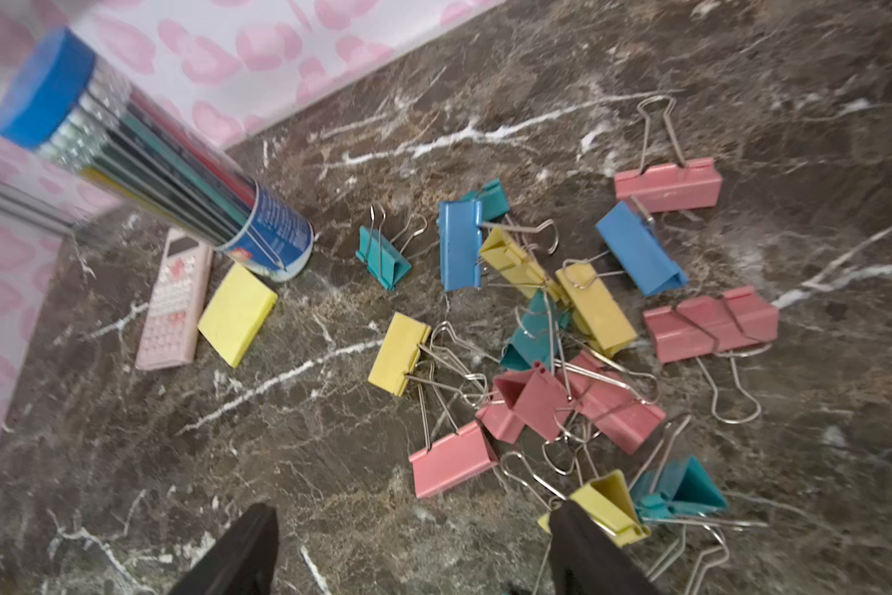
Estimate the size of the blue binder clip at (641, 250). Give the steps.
Physical size ≈ 5.2 cm
Edges: (614, 207), (667, 289)
Size in the image = √((667 − 614)² + (289 − 207)²) = 98 px
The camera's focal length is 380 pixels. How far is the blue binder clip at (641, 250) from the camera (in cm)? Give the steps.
Depth = focal length × physical size / size in the image = 380 × 5.2 / 98 = 20.2 cm
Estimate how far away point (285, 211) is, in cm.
33.9
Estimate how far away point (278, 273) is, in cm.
35.7
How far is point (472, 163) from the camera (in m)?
0.311
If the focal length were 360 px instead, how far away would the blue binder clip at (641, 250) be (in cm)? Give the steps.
Depth = focal length × physical size / size in the image = 360 × 5.2 / 98 = 19.1 cm
